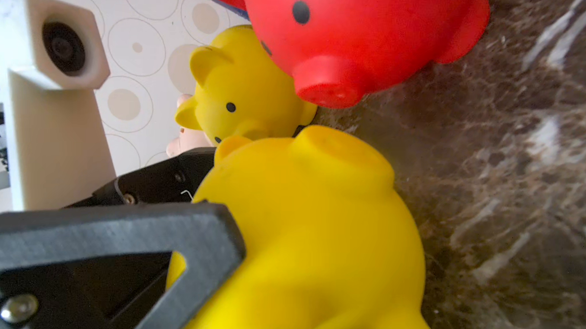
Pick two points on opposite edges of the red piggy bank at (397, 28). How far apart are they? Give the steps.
True span: about 10.0 cm
Opposite edges: (254, 28), (484, 28)
Span in the image = 484 - 254 = 230 px
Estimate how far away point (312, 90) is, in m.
0.135
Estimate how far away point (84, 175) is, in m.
0.141
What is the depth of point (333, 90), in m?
0.130
